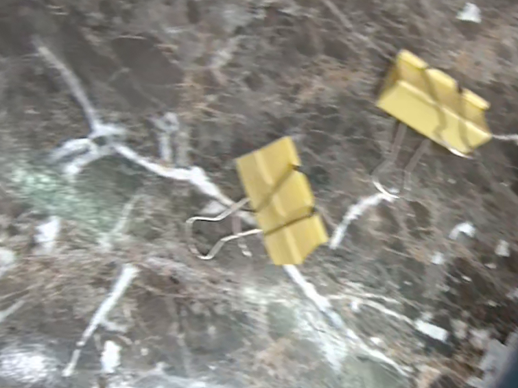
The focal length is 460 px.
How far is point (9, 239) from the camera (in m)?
0.202
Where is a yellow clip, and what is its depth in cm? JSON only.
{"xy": [423, 99], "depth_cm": 20.6}
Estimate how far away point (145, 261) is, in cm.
21.1
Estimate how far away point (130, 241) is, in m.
0.210
